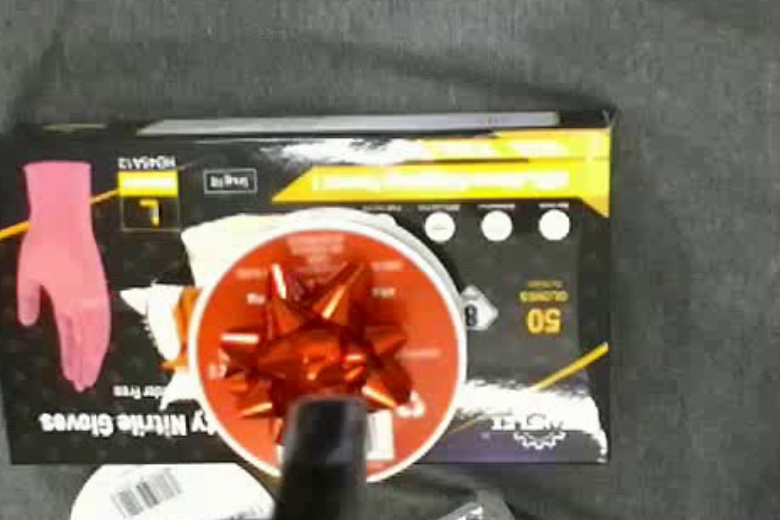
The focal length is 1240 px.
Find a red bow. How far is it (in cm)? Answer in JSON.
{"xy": [314, 345], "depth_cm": 42.8}
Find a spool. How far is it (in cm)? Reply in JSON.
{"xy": [422, 286], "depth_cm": 43.3}
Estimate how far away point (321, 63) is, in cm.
49.5
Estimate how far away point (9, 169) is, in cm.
45.9
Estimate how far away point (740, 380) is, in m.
0.526
